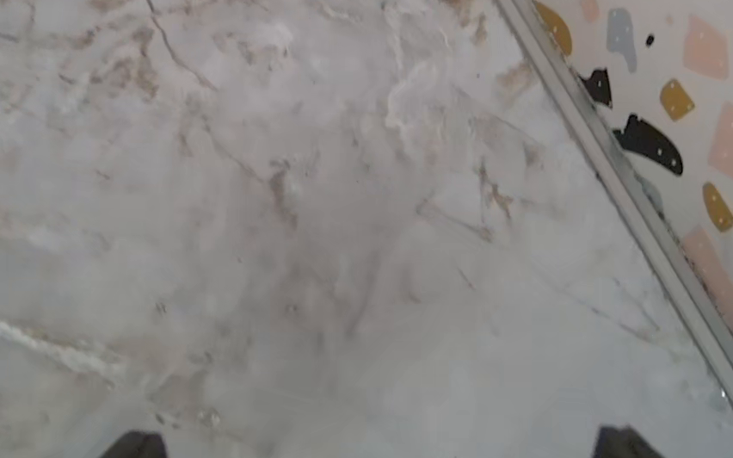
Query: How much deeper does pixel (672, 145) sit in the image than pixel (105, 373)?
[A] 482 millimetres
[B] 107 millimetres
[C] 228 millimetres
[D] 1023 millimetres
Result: [B]
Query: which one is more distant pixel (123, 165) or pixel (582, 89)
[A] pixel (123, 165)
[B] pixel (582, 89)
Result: [B]
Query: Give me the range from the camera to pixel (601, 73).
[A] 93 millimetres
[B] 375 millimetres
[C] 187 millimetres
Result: [B]
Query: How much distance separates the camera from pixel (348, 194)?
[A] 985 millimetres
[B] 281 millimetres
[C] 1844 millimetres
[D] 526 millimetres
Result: [B]
